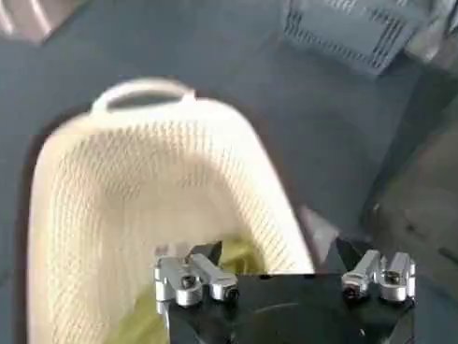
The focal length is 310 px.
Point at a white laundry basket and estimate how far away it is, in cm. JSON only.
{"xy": [154, 176], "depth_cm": 58.8}
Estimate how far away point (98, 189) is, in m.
0.52
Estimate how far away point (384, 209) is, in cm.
55.8
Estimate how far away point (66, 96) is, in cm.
74.6
